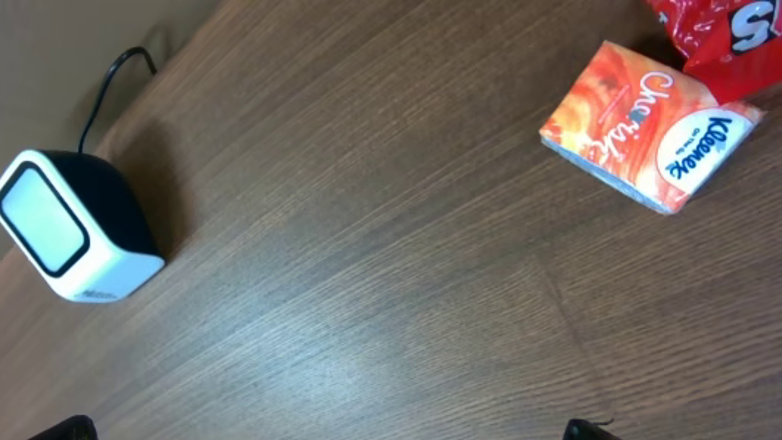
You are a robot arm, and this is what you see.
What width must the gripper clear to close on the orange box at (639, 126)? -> 7.1 centimetres
